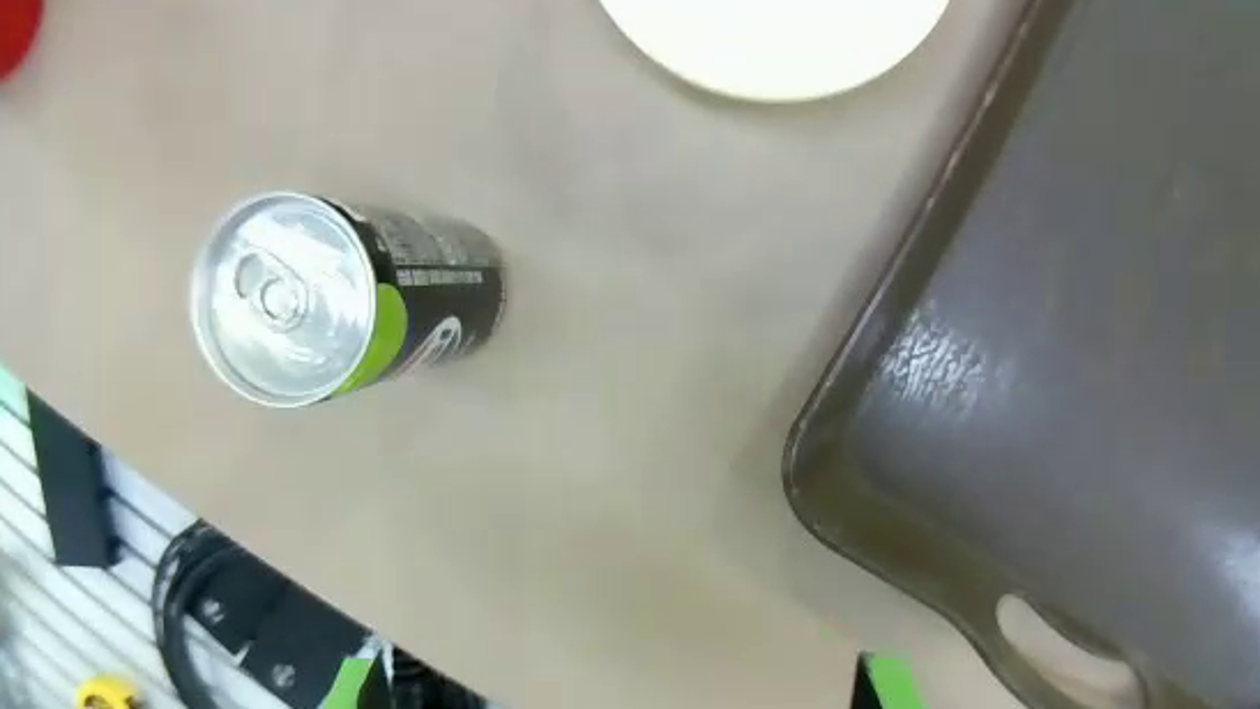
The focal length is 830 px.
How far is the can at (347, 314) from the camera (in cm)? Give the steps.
Physical size ≈ 4.4 cm
Edges: (347, 206), (347, 392)
Size in the image = 392 − 206 = 186 px
Distance = focal length × physical size / size in the image = 830 × 4.4 / 186 = 19.6 cm
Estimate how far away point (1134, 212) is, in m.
0.246
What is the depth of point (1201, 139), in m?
0.235
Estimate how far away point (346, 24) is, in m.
0.283
